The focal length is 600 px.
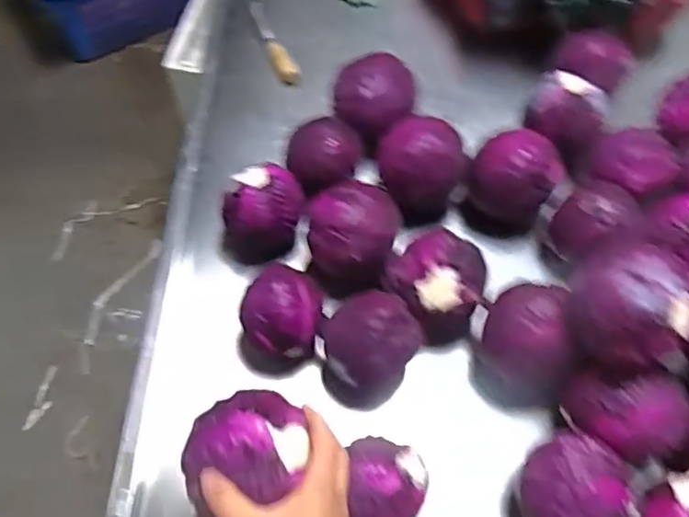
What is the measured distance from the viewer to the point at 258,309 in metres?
0.611

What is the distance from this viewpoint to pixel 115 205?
1705mm

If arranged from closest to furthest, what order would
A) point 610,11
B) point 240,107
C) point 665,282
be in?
1. point 665,282
2. point 610,11
3. point 240,107

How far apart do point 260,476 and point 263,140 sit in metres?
0.531

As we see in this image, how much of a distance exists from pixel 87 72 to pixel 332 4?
4.360 ft

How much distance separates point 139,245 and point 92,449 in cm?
52.7

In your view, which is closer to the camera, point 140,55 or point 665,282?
point 665,282

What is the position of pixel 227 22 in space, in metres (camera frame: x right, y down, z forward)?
(-0.203, -0.409, 1.035)

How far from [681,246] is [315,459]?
452mm

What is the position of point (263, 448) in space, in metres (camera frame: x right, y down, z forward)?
(-0.057, 0.133, 0.418)

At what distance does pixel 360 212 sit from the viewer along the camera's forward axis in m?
0.660

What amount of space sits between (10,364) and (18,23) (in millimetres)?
1280

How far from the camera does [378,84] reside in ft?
2.528

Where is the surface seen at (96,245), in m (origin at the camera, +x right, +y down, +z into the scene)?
(-0.657, -0.035, 1.555)

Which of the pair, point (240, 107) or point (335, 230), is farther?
point (240, 107)

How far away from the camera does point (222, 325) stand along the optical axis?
108.3 cm

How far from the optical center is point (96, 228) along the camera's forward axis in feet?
5.192

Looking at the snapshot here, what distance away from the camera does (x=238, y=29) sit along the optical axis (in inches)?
40.04

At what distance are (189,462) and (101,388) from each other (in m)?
1.022

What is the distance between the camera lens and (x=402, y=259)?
654 mm

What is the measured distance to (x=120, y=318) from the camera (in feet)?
2.999

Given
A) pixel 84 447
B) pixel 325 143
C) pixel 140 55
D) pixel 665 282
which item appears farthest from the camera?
pixel 140 55
